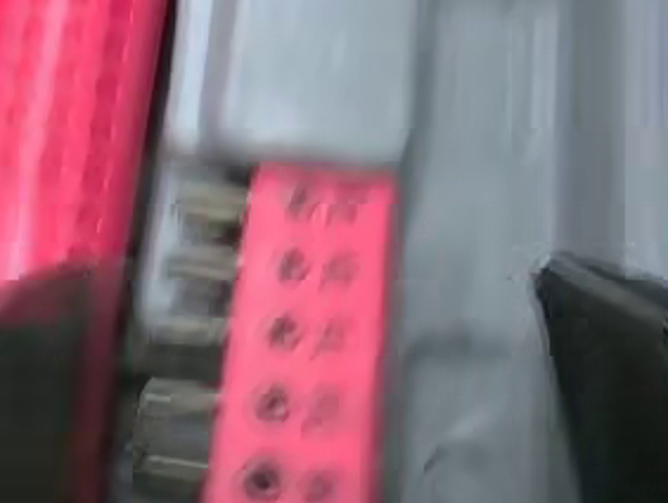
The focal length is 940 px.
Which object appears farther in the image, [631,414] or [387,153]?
[387,153]

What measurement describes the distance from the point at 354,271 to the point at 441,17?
42mm

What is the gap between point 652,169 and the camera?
0.388 ft

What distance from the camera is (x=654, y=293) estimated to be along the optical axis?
82mm

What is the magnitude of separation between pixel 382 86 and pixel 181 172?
0.025 metres

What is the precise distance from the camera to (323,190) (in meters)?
0.106

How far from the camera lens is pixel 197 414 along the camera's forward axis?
0.100 meters

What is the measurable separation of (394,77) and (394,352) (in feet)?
0.110

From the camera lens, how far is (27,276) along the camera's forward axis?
0.096 m

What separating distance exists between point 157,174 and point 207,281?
14mm

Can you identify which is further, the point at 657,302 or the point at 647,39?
the point at 647,39

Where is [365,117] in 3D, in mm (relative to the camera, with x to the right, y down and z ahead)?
(4, -15, 107)

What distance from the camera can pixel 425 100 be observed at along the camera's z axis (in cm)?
12.3

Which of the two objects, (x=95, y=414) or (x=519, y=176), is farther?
(x=519, y=176)

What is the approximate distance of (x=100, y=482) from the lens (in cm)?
9.7

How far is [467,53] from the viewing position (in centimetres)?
12.5

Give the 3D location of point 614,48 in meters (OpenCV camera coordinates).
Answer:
(0.037, -0.027, 0.124)

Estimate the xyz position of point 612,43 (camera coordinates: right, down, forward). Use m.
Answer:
(0.037, -0.027, 0.125)

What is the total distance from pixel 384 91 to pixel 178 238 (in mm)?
29

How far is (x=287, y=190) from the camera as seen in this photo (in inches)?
4.16
